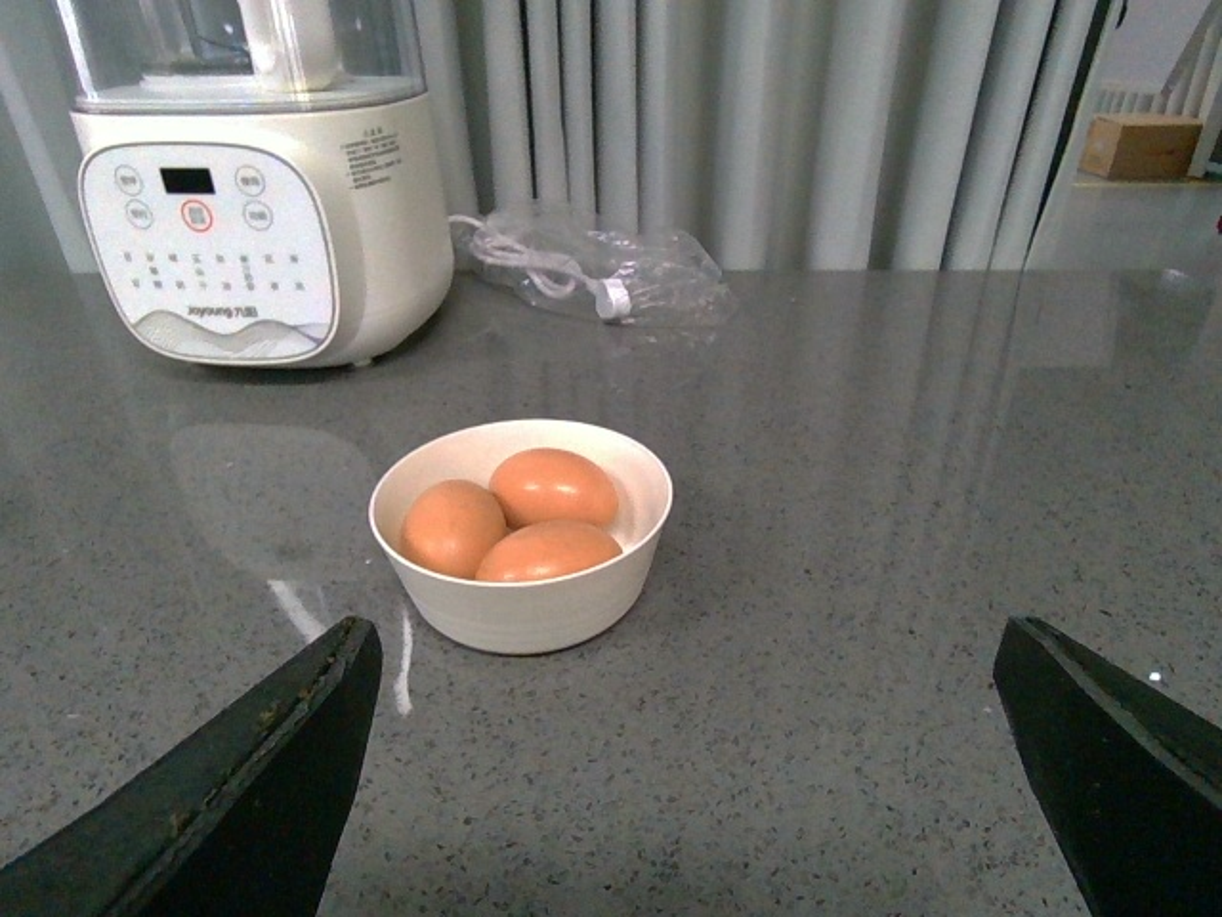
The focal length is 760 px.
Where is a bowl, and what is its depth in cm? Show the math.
Position in the image: (516, 619)
Opposite edges: (375, 536), (659, 536)
Size in the image = 659 - 375 = 284 px
Real size ≈ 10.5 cm
Depth = focal length * real size / size in the image = 760 * 10.5 / 284 = 28.1 cm
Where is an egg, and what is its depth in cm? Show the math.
Position in the image: (554, 549)
Opposite edges: (477, 567), (607, 535)
Size in the image = sqrt((607 - 477)^2 + (567 - 535)^2) = 134 px
Real size ≈ 4.9 cm
Depth = focal length * real size / size in the image = 760 * 4.9 / 134 = 27.8 cm
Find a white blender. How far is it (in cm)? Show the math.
Position in the image: (264, 205)
Opposite edges: (81, 196), (436, 155)
Size in the image = sqrt((436 - 81)^2 + (196 - 155)^2) = 357 px
Real size ≈ 21.4 cm
Depth = focal length * real size / size in the image = 760 * 21.4 / 357 = 45.6 cm
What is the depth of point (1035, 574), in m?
0.325
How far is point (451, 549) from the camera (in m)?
0.285
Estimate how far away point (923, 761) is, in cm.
24.4
